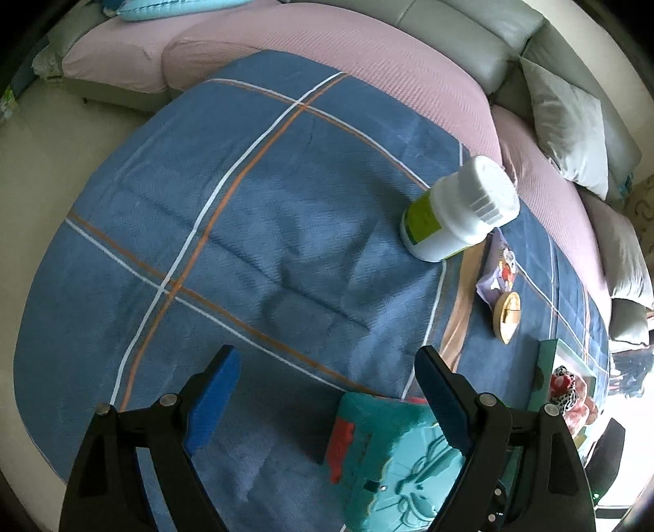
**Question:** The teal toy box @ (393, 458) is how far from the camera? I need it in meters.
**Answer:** 0.086 m

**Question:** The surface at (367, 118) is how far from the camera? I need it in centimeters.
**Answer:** 23.5 cm

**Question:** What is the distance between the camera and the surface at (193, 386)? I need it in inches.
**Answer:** 3.0 in

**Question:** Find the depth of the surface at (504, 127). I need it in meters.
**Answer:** 0.472 m

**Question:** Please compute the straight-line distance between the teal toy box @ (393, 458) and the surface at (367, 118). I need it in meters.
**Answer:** 0.299 m

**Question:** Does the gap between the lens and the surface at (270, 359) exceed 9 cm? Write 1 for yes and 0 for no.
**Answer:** 1

